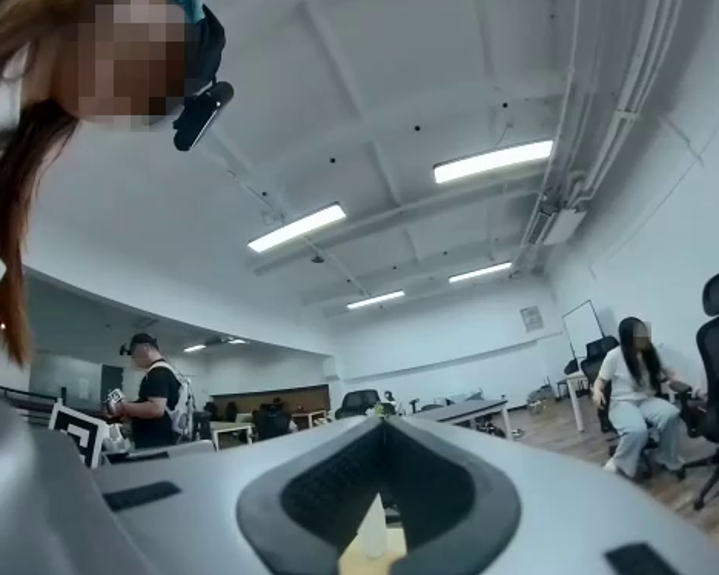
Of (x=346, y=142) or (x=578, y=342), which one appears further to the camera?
(x=578, y=342)

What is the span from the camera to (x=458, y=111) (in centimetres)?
209.3

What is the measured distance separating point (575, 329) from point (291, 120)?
212.38 inches

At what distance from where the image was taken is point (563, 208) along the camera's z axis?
8.094 ft

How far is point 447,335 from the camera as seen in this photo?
4.990 meters

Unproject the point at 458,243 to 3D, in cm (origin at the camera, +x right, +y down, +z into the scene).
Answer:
(186.5, -85.5, 412.9)

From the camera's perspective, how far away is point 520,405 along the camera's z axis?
3.896 metres

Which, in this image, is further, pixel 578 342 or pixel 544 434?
pixel 578 342

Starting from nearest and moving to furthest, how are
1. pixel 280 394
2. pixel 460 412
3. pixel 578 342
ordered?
pixel 460 412 < pixel 578 342 < pixel 280 394

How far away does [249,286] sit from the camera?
4.054 m

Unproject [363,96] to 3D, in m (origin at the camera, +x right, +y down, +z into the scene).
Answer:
(-0.003, -1.915, 1.978)

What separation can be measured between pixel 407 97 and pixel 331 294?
399.7cm

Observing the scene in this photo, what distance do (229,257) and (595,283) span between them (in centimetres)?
618.6

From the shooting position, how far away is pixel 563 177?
232.4cm

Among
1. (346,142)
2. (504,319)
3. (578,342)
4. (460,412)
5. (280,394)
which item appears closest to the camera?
(460,412)

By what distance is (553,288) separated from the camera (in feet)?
13.752

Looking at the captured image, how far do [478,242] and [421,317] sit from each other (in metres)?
2.201

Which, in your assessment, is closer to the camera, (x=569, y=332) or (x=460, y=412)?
(x=460, y=412)

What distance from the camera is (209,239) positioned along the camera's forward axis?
3.405 meters

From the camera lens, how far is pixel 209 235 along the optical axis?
10.942 feet

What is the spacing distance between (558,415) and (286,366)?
6.237 m

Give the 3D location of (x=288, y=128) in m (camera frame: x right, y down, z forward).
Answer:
(-0.787, -1.699, 2.214)

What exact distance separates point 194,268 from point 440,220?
12.627ft
